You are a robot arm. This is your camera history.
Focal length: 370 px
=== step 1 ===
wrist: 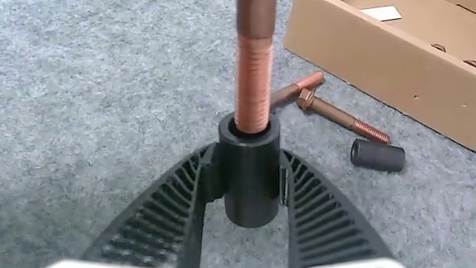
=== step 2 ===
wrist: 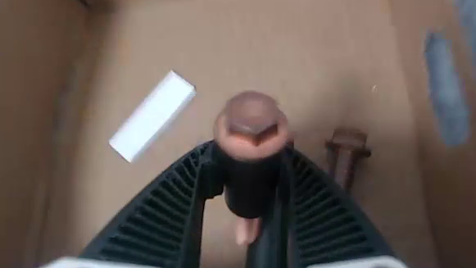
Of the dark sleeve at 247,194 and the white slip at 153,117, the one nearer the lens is the dark sleeve.
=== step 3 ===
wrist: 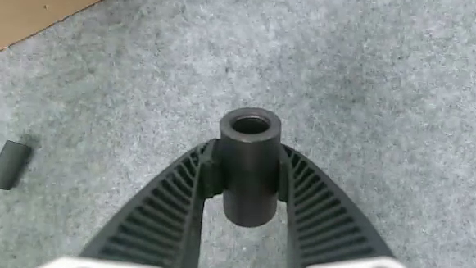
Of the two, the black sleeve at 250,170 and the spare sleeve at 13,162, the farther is the spare sleeve.
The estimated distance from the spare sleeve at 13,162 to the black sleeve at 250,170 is 0.24 m.
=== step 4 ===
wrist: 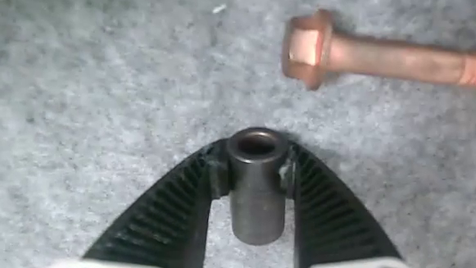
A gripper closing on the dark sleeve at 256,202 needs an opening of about 0.02 m.
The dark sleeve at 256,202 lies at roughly 0.11 m from the camera.
